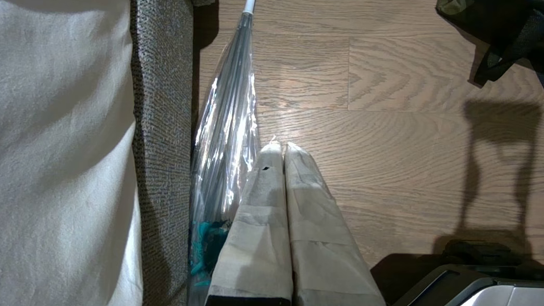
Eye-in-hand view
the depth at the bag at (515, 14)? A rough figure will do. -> The bag at (515, 14) appears at a camera distance of 54 centimetres.
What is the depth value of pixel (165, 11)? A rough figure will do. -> The distance between the lens and pixel (165, 11) is 34 centimetres.
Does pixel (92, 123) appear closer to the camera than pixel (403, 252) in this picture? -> yes
